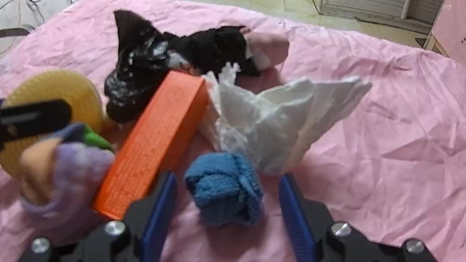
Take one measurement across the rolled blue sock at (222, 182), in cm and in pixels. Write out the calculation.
Physical span ≈ 3.4 cm
Edges: (221, 152), (225, 225)
Span in pixels = sqrt((225 - 221)^2 + (225 - 152)^2) = 73 px
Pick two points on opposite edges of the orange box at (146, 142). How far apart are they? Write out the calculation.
Physical span ≈ 3.0 cm
Edges: (129, 131), (177, 163)
Span in pixels = sqrt((177 - 129)^2 + (163 - 131)^2) = 58 px
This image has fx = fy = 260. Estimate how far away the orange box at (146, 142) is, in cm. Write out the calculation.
Depth = focal length * physical span / span in pixels = 260 * 3.0 / 58 = 13.4 cm
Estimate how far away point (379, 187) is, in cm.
12.8
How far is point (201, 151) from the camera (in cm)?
15.2
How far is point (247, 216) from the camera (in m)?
0.113
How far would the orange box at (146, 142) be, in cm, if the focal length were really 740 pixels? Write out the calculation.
Depth = focal length * physical span / span in pixels = 740 * 3.0 / 58 = 38.3 cm
